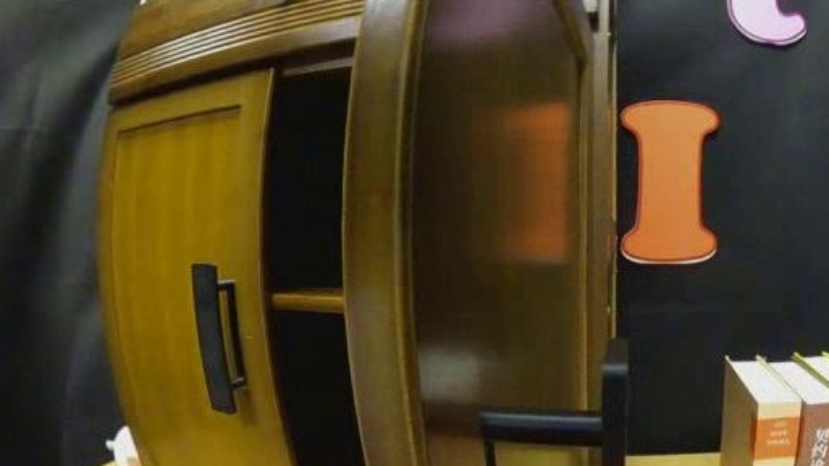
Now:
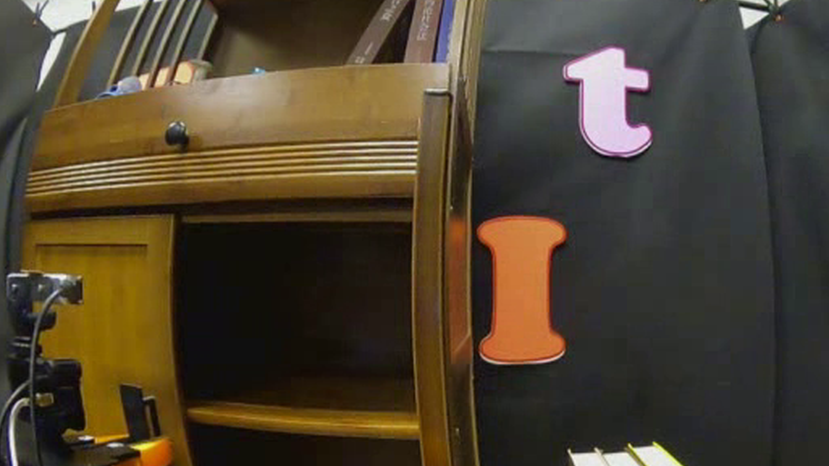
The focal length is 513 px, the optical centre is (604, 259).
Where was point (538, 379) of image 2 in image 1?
[687, 282]
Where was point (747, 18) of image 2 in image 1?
out of view
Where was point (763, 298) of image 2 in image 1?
out of view
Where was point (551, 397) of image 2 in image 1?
[700, 303]
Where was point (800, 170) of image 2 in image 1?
out of view
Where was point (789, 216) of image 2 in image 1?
out of view
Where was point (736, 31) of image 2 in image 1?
out of view
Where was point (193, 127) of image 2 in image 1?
out of view
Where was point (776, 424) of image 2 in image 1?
out of view
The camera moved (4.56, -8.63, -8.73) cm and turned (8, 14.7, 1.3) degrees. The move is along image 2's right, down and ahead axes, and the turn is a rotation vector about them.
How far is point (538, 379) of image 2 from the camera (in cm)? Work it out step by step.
Same point in image 1: (687, 282)
Lens distortion: too large to triangulate
Depth by eye ≈ 91.1 cm
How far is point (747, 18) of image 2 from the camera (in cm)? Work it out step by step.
Same point in image 1: out of view, so can't triangulate
Depth by eye ≈ 127.4 cm
